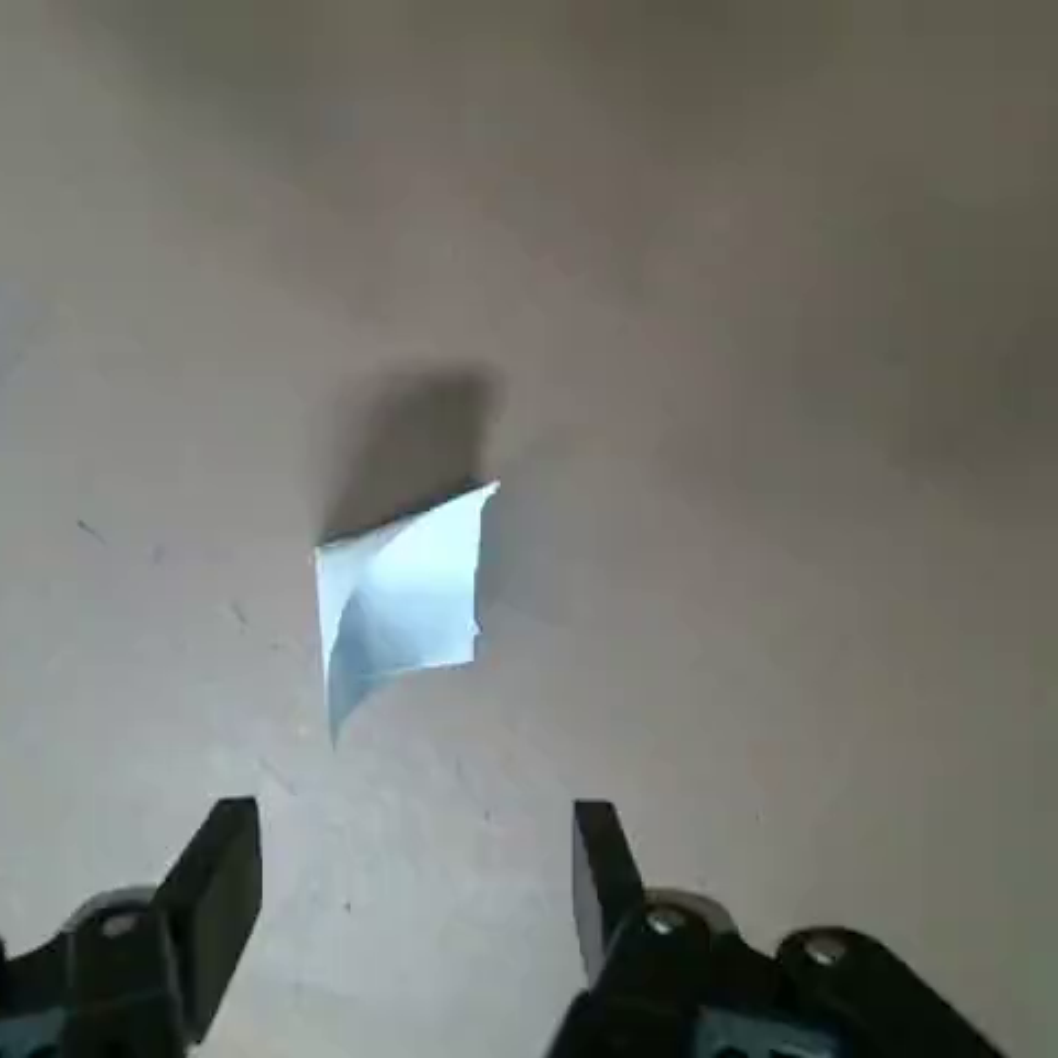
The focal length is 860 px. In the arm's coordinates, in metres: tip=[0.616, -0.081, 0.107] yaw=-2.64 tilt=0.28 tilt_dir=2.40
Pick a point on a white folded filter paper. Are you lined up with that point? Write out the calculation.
White folded filter paper: at (406, 598)
Where the gripper would land: (408, 610)
Offset right in the image ≈ 0.000 m
Offset up in the image ≈ 0.004 m
Image right, in the arm's axes = (cos(yaw), sin(yaw)) = (cos(-2.64), sin(-2.64)) = (-0.877, -0.481)
Image up, in the arm's axes = (-sin(yaw), cos(yaw)) = (0.481, -0.877)
Move = offset right * image right + offset up * image up = 0.000 * (-0.877, -0.481) + 0.004 * (0.481, -0.877) = (0.002, -0.004) m
Target = tip + move = (0.616, -0.081) + (0.002, -0.004) = (0.618, -0.085) m
Length of the move = sqrt(0.002^2 + (-0.004)^2) = 0.004 m
Lined up (within 0.02 m)? 0.004 < 0.02, so yes
